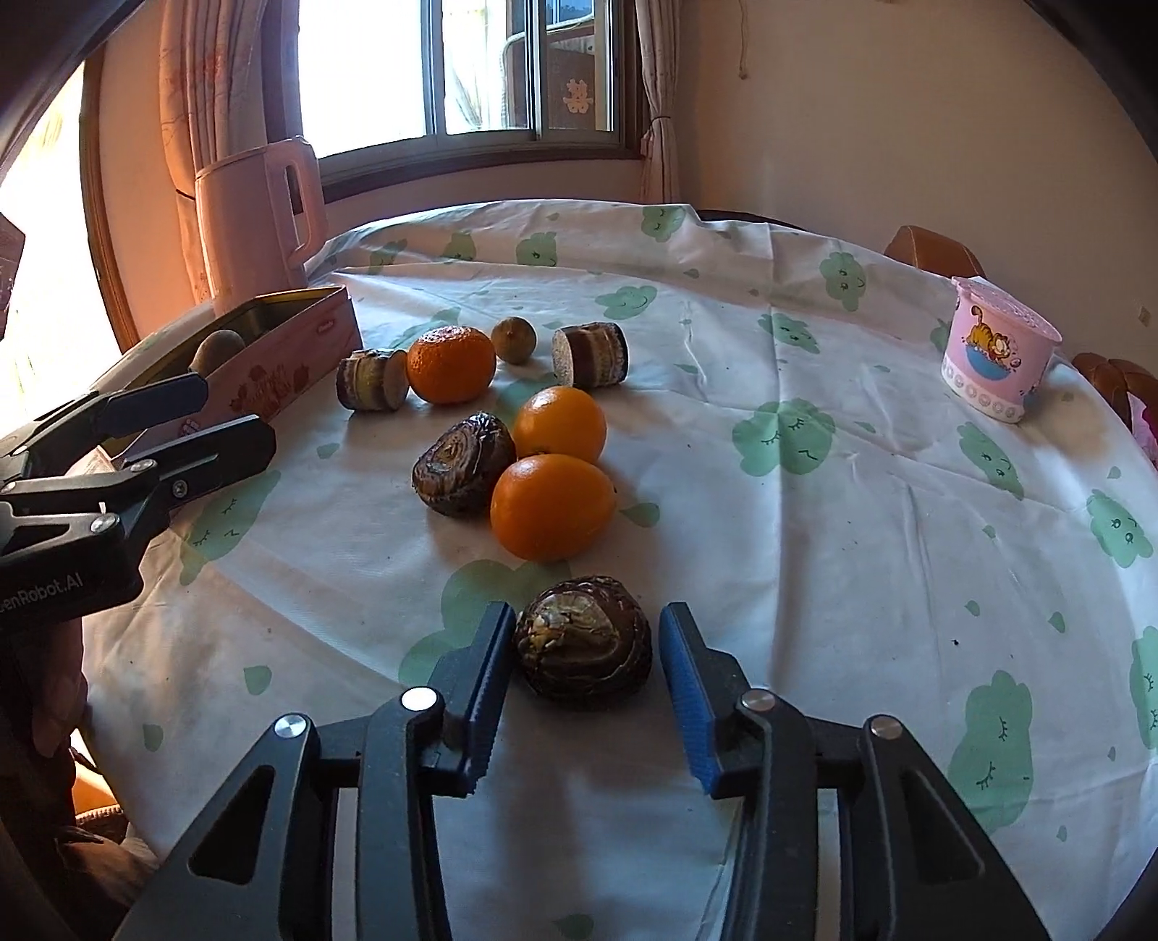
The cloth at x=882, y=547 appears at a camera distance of 14.4cm.
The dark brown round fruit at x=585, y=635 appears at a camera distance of 10.2cm.
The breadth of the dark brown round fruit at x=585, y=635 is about 3.4cm.
